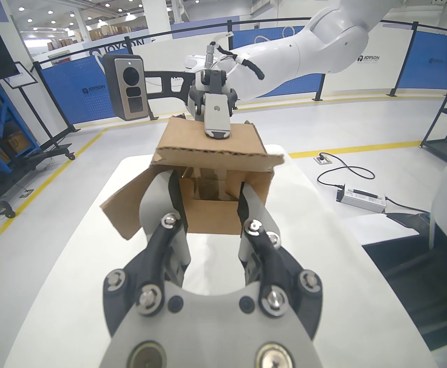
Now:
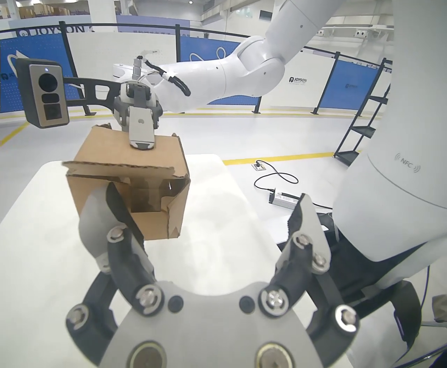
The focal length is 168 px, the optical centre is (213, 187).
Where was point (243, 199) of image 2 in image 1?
[315, 193]
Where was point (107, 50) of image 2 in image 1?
[166, 58]
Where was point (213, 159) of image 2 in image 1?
[276, 150]
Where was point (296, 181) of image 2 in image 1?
[372, 176]
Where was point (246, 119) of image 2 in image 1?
[306, 108]
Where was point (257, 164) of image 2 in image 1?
[321, 157]
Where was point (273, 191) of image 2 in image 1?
[342, 187]
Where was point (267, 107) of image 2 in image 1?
[331, 92]
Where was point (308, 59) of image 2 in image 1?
[379, 33]
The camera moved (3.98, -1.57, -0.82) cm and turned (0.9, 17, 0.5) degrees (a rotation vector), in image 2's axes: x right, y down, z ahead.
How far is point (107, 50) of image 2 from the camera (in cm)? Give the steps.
Same point in image 1: (166, 58)
Lens distortion: too large to triangulate
Depth: about 211.2 cm
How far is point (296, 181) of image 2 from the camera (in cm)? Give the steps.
Same point in image 1: (372, 176)
Lens distortion: too large to triangulate
Depth: about 162.4 cm
